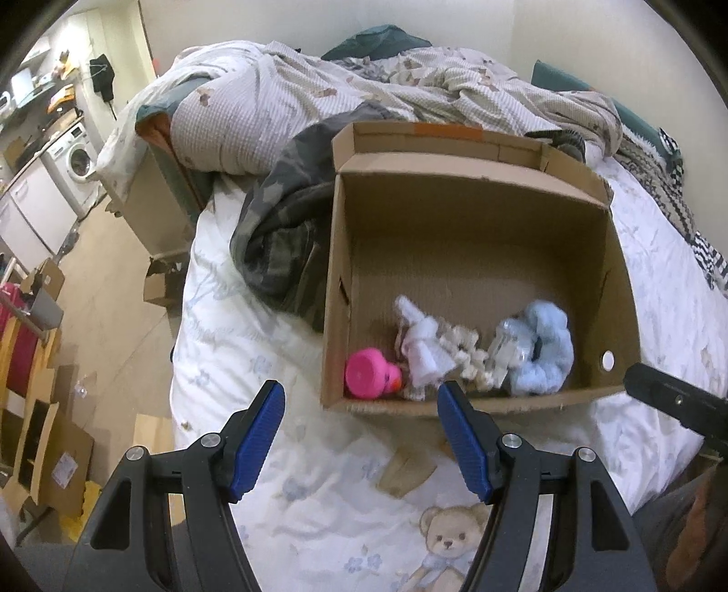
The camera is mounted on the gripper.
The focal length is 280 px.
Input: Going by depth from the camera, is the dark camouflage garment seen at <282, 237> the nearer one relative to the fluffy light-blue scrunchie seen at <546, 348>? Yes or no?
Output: No
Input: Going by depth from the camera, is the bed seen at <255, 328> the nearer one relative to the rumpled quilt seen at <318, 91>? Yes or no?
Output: Yes
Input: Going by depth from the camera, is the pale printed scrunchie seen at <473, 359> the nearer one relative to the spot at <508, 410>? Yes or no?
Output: No
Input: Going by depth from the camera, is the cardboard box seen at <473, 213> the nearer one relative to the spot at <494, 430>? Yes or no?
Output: No
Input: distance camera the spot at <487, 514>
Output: About 0.186 metres from the camera.
